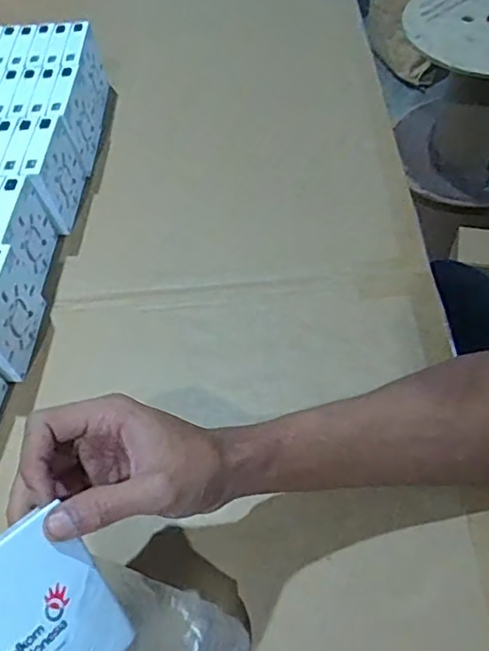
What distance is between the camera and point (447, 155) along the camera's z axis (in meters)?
1.21

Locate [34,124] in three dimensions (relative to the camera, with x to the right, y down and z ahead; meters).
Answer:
(-0.210, -0.200, 0.575)

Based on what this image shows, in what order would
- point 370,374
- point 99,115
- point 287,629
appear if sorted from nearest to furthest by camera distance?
point 287,629 < point 370,374 < point 99,115

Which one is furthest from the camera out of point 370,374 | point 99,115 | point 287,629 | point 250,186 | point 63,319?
point 99,115

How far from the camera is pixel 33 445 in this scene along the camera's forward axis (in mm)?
316

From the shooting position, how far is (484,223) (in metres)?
1.23

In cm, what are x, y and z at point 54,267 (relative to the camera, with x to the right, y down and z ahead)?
(-19.0, -5.9, 58.1)

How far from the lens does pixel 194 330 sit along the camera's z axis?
528mm

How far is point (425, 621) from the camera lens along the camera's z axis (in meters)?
0.39

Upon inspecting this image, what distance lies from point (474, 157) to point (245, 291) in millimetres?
863

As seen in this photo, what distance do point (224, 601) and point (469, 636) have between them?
0.524 ft

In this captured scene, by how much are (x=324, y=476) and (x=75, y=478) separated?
0.16 m

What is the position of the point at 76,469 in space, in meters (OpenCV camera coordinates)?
(-0.102, 0.087, 0.357)

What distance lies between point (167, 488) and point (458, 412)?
20.0 centimetres

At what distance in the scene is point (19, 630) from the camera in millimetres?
277

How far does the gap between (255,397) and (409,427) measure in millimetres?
144

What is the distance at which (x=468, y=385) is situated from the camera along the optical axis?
0.41 meters

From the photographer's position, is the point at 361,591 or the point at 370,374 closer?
the point at 361,591

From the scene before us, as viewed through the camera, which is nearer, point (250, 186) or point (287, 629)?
point (287, 629)

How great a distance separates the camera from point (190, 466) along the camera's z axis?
32.5cm

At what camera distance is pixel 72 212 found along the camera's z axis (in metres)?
0.61

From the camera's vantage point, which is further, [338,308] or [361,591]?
[338,308]

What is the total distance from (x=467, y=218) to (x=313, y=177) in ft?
2.36
